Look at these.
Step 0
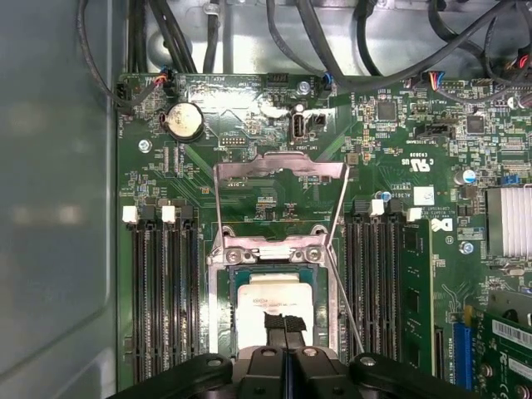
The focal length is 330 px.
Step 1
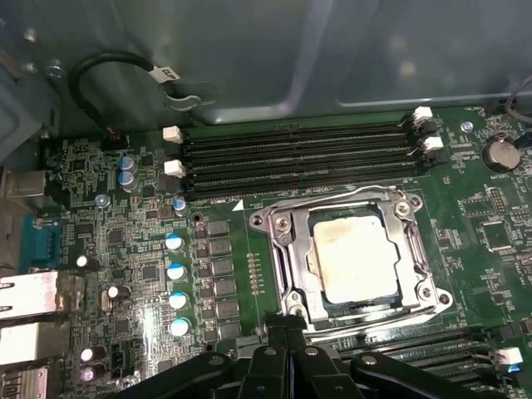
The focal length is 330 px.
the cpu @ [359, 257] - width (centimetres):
4.6
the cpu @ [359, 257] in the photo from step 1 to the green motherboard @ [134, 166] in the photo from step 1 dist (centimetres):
13.3
